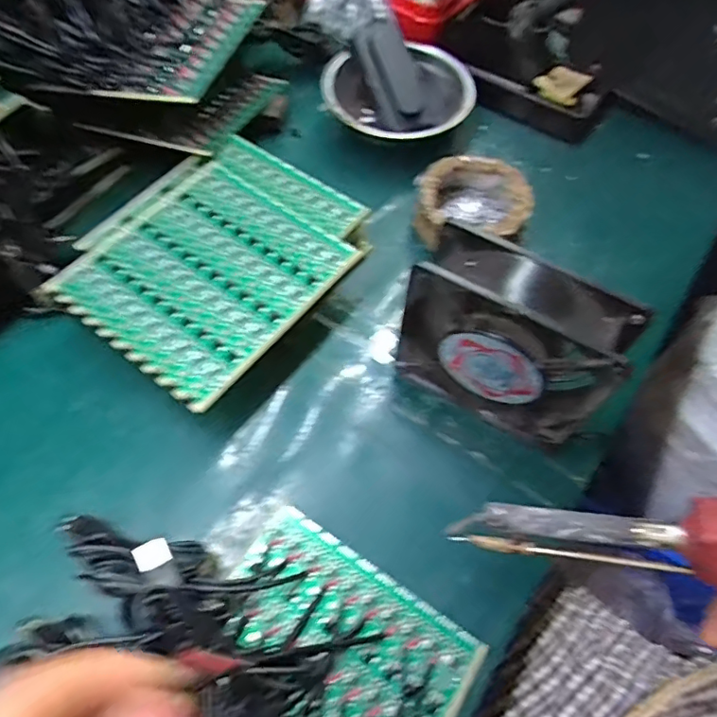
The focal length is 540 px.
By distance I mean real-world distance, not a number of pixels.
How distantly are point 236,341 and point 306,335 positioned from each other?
67 millimetres

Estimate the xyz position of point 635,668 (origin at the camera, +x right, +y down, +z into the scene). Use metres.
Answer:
(0.203, 0.228, 0.394)

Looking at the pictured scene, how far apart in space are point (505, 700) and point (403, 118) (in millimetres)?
463

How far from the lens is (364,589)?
30.9cm

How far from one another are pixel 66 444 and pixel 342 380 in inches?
7.22

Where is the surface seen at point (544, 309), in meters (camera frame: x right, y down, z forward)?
(0.091, -0.024, 0.262)

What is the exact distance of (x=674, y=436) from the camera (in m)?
0.811

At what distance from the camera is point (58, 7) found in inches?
15.19

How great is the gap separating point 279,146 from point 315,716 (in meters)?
0.437

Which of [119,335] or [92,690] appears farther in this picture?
[119,335]

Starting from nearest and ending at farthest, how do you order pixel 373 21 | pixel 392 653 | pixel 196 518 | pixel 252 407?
pixel 392 653
pixel 196 518
pixel 252 407
pixel 373 21

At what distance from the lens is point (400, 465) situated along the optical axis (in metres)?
0.345

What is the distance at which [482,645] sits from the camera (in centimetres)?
29.6

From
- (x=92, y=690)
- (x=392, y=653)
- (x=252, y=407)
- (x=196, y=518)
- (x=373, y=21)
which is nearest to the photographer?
(x=92, y=690)

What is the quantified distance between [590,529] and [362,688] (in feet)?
0.492

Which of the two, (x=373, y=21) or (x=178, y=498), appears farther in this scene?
(x=373, y=21)

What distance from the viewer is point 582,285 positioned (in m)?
0.274

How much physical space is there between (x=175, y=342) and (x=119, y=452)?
0.264 ft

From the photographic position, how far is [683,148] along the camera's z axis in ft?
1.617

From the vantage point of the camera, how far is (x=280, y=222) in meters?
0.384

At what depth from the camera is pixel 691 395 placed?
2.531 feet

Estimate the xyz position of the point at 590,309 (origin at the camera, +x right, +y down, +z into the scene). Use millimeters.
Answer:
(120, -25, 278)
